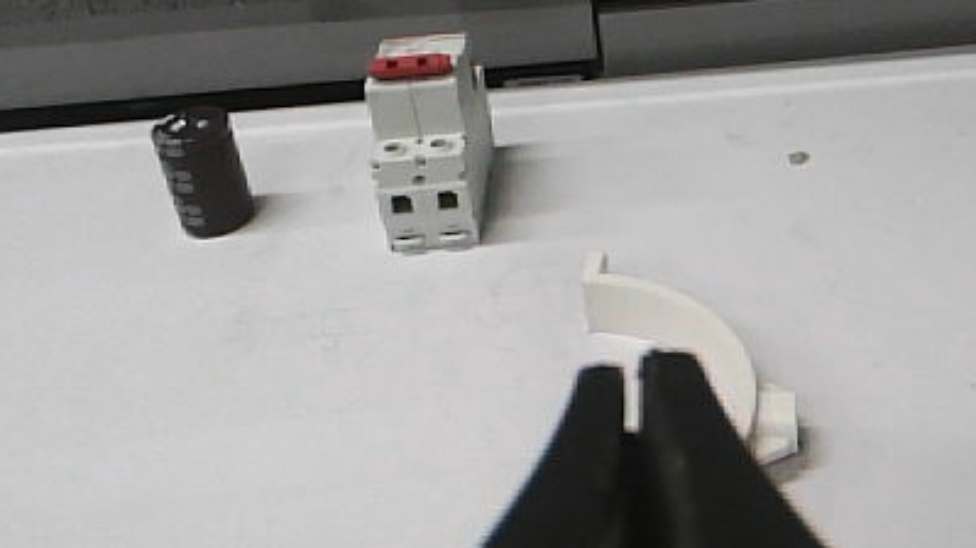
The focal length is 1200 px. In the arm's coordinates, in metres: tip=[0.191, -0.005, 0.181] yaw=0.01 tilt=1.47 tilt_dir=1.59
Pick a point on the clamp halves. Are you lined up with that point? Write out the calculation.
Clamp halves: pixel (703, 324)
Where the gripper would land if lowered vertically: below the image
Gap right in the image ≈ 0.001 m
Gap up in the image ≈ 0.227 m
Image right, in the arm's axes = (cos(yaw), sin(yaw)) = (cos(0.01), sin(0.01)) = (1.000, 0.010)
Image up, in the arm's axes = (-sin(yaw), cos(yaw)) = (-0.010, 1.000)
Move = gap right × image right + gap up × image up = 0.001 × (1.000, 0.010) + 0.227 × (-0.010, 1.000) = (-0.001, 0.227) m
New position = tip + move = (0.191, -0.005) + (-0.001, 0.227) = (0.190, 0.222) m
Distance to move = √((-0.001)² + 0.227²) = 0.227 m
Lined up (within 0.02 m)? 0.227 ≥ 0.02, so no
